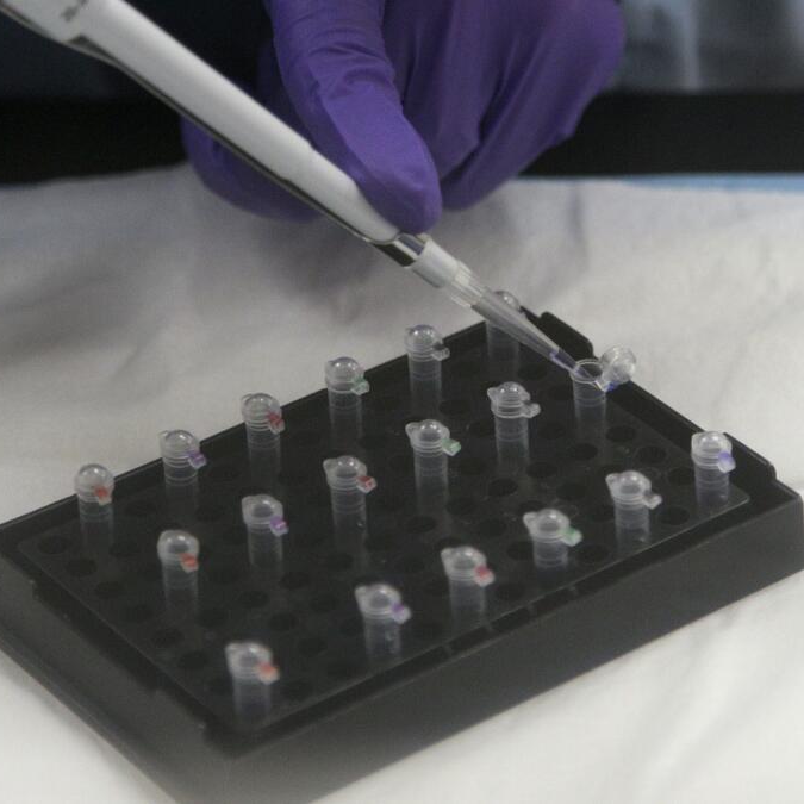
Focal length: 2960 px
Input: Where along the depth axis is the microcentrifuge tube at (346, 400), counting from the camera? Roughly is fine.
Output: 22 inches.
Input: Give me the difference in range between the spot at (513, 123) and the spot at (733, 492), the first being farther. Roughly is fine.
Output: 4 inches.
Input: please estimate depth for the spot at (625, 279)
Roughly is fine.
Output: 25 inches.
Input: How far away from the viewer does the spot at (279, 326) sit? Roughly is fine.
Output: 24 inches.
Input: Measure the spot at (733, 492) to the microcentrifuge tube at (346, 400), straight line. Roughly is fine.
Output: 3 inches.
